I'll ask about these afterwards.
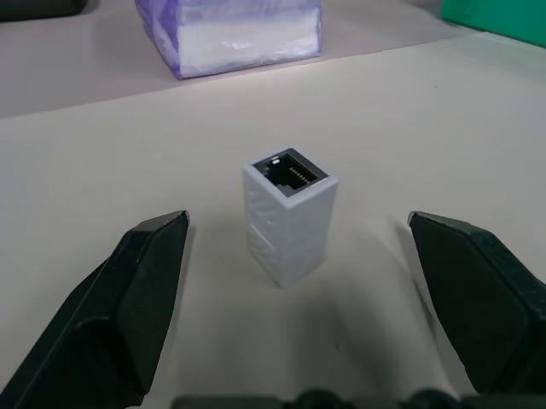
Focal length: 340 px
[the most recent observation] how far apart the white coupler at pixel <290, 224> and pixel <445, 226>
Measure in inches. 1.5 in.
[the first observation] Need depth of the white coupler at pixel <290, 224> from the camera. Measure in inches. 3.2 in.
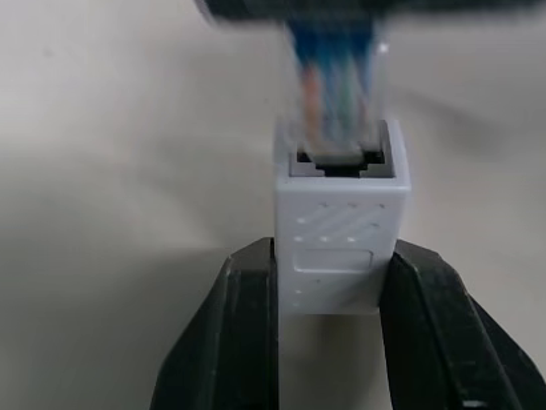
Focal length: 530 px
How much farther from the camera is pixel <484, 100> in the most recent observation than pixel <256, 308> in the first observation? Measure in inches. 1.0 in.
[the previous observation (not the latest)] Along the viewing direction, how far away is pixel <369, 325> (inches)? 3.5 in.
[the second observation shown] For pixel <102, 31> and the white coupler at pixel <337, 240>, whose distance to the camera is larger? Pixel <102, 31>.
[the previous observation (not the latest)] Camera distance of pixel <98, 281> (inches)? 2.5 in.
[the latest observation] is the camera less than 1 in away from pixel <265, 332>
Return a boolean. False
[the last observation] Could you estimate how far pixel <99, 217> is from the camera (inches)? 4.1 in.
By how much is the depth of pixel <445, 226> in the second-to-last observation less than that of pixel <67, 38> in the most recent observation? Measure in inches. 1.6 in.
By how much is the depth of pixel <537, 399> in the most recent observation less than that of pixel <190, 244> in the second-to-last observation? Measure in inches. 1.8 in.
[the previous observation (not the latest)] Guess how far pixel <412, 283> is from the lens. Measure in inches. 3.9 in.
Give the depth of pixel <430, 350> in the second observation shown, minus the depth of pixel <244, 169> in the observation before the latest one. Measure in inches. -0.9 in.
